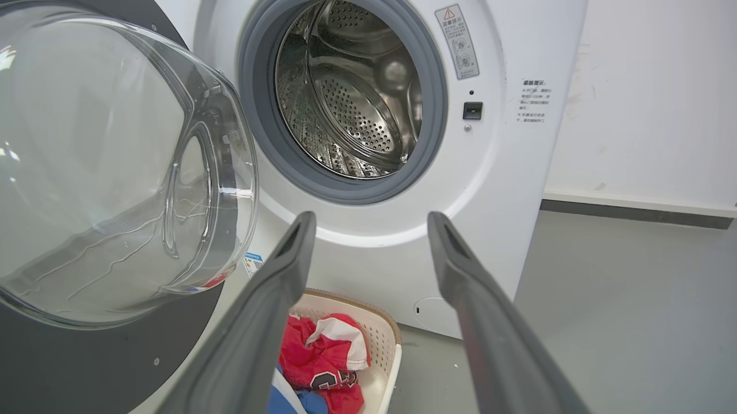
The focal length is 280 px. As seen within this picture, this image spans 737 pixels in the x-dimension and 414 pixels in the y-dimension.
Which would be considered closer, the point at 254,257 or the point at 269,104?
the point at 269,104

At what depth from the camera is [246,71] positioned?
1.473 ft

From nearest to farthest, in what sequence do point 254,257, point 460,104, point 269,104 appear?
point 460,104 → point 269,104 → point 254,257

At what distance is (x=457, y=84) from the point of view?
35.2cm

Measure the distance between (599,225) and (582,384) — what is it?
0.582 meters

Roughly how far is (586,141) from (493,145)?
2.267 ft

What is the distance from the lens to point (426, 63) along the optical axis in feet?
1.139

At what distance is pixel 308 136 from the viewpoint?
77.9 centimetres

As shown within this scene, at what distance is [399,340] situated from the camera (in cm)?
45.1

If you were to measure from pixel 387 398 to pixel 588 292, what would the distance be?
23.70 inches

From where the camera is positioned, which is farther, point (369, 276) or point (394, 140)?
point (394, 140)

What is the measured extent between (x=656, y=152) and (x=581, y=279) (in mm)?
450

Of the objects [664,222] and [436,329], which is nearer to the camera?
[436,329]

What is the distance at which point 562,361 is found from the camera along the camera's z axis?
54.2 cm

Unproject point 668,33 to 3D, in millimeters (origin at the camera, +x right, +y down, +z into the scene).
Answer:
(747, -422, 649)

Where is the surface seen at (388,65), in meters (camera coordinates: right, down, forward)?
(0.058, -0.358, 0.727)

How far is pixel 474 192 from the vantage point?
39.7cm

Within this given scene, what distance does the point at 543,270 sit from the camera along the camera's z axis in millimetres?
753

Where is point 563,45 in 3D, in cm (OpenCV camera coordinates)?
(20.1, -16.1, 27.9)

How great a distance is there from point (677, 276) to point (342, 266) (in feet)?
2.818

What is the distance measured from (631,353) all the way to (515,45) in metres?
0.655

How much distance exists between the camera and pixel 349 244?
0.539 m

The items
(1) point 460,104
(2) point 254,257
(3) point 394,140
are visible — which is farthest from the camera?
(3) point 394,140
